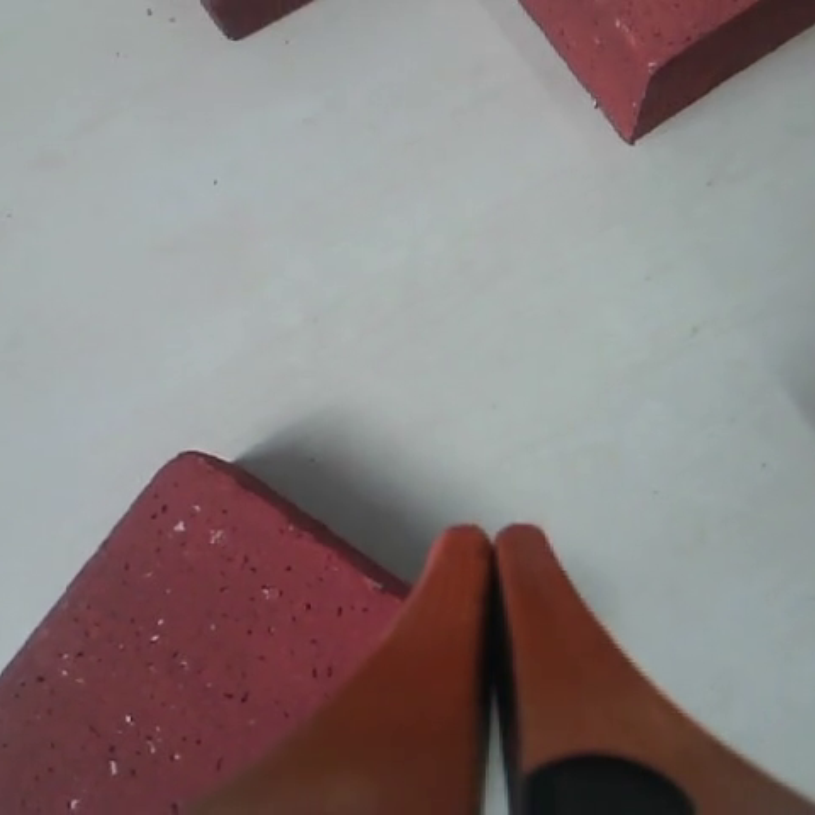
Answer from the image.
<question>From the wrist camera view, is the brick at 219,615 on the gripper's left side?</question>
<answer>yep</answer>
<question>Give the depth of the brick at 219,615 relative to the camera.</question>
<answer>Somewhere near 9.6 inches.</answer>
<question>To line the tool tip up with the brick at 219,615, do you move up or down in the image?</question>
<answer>Go down to aim at the brick at 219,615.</answer>
